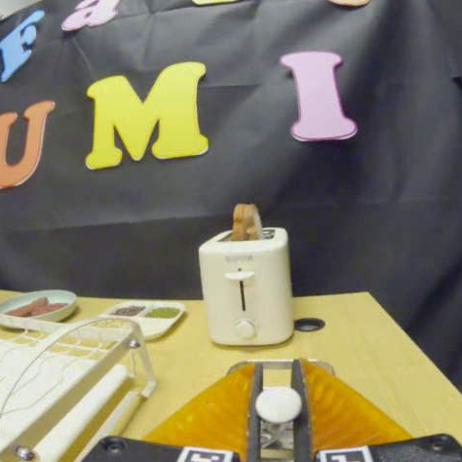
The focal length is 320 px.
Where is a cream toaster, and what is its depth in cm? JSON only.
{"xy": [246, 266], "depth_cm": 39.5}
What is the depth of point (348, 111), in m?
0.69
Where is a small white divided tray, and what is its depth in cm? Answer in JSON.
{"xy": [155, 325], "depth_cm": 49.4}
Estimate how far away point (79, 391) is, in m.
0.17
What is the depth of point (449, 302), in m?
0.74
